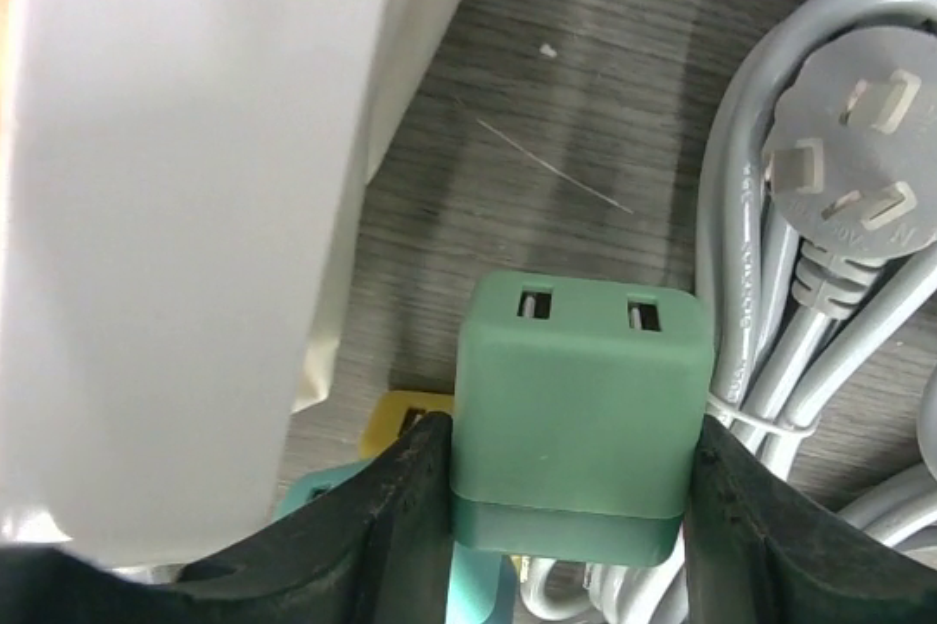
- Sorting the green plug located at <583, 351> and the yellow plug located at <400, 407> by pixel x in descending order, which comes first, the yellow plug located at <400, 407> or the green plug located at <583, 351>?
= the green plug
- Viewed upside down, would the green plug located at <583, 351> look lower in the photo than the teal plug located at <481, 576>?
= yes
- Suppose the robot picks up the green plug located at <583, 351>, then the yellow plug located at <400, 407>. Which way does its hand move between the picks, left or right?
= left
